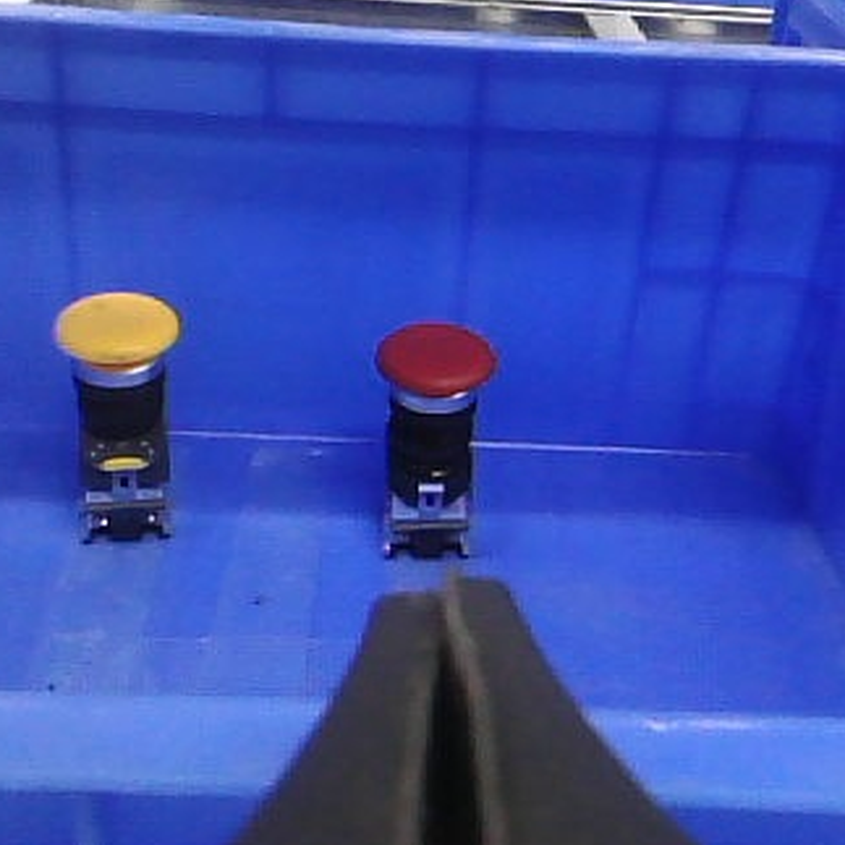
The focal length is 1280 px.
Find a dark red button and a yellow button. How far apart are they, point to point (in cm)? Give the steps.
Dark red button: at (435, 359), depth ~ 41.0 cm
Yellow button: at (116, 328), depth ~ 40.6 cm
Difference across the image ~ 10.1 cm
Depth difference = 41.0 - 40.6 = 0.4 cm
Total distance = sqrt(difference across the image**2 + depth difference**2) = sqrt(10.1**2 + 0.4**2) = 10.1 cm
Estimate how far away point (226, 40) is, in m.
0.42
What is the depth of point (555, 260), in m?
0.46
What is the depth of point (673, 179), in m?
0.45
